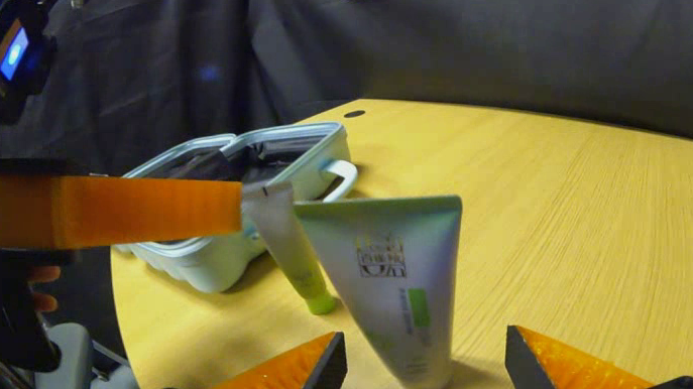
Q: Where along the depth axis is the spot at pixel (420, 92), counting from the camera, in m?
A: about 0.759 meters
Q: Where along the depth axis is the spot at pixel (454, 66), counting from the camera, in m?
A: about 0.651 meters
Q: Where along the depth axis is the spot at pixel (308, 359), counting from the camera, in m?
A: about 0.122 meters
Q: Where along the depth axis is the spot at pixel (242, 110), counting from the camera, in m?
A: about 1.242 meters
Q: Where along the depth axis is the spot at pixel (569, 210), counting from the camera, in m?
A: about 0.284 meters
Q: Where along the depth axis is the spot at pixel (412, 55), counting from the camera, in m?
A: about 0.715 meters
